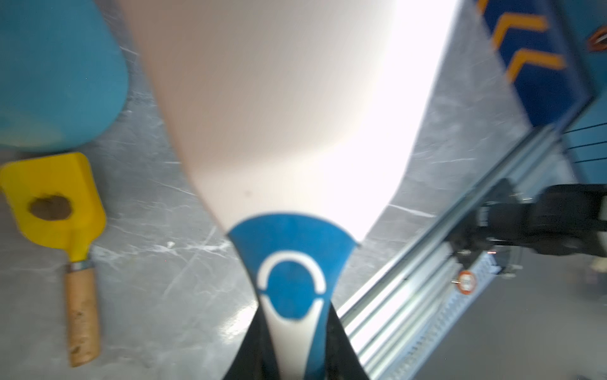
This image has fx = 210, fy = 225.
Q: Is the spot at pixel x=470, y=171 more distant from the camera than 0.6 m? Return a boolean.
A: false
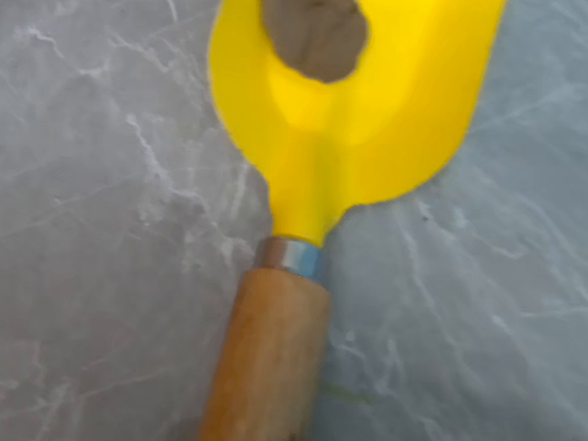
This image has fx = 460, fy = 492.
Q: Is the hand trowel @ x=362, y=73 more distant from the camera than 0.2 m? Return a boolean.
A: false
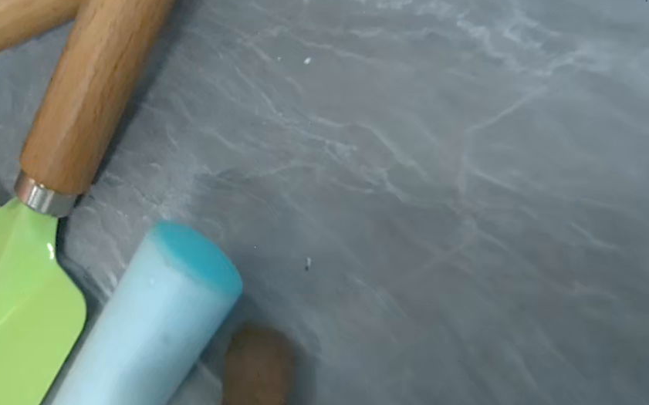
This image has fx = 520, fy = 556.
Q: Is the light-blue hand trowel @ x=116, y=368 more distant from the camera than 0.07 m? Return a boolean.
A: true
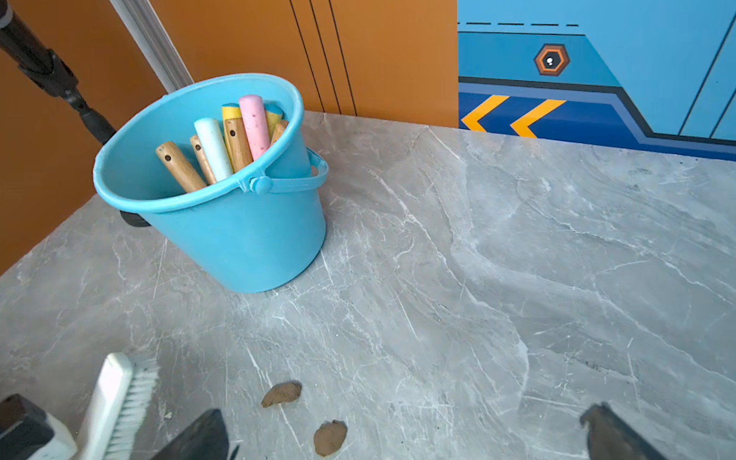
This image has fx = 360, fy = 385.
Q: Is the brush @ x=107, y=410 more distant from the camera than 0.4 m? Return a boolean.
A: false
